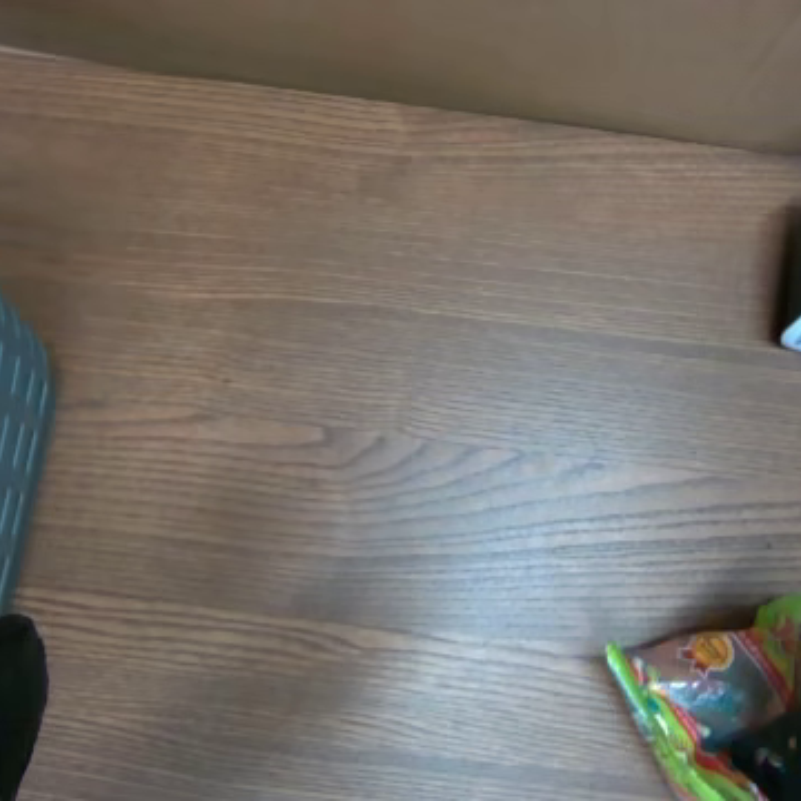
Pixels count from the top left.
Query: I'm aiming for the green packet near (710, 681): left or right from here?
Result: To grasp the green packet near (710, 681), the jaws have to slide right.
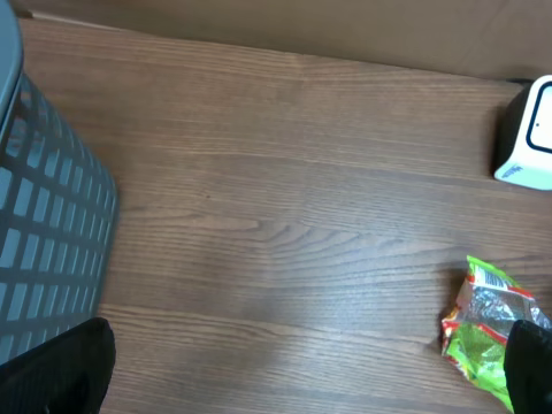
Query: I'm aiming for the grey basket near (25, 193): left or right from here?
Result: To grasp the grey basket near (25, 193), the jaws have to slide left.
